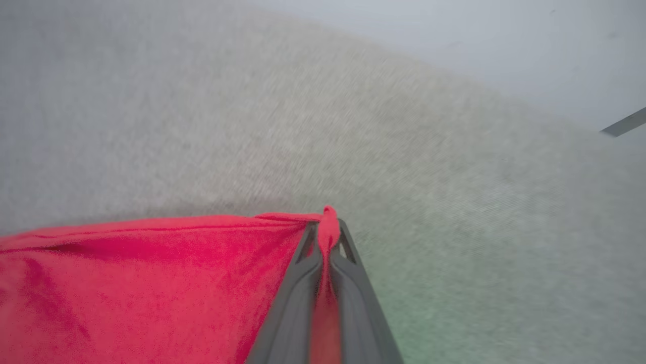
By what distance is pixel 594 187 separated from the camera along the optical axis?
16.2 centimetres

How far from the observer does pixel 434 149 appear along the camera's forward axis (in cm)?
17.3

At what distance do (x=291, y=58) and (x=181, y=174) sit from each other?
0.408 feet

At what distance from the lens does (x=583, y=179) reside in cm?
16.4

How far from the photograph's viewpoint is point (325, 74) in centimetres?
19.8

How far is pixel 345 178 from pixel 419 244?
61mm

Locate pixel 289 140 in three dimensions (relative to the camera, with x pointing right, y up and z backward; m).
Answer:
(-0.022, 0.029, -0.177)

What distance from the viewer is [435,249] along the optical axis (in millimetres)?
150

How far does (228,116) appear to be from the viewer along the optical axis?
186mm

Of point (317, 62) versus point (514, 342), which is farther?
point (317, 62)

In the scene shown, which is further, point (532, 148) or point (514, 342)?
point (532, 148)

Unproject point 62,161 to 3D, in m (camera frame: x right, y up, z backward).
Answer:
(-0.192, 0.015, -0.178)

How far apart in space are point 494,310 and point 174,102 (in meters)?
0.258

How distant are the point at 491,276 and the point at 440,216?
4.4 centimetres

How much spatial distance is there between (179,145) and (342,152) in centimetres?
11.6

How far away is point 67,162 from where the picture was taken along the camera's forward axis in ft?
0.582

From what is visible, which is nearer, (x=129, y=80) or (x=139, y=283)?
(x=139, y=283)

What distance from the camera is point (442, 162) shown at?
17.0 centimetres

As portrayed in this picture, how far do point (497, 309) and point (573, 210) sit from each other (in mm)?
86

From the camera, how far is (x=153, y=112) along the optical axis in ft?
0.620

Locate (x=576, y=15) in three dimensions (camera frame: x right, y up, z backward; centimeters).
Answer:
(23.5, 15.3, -21.4)
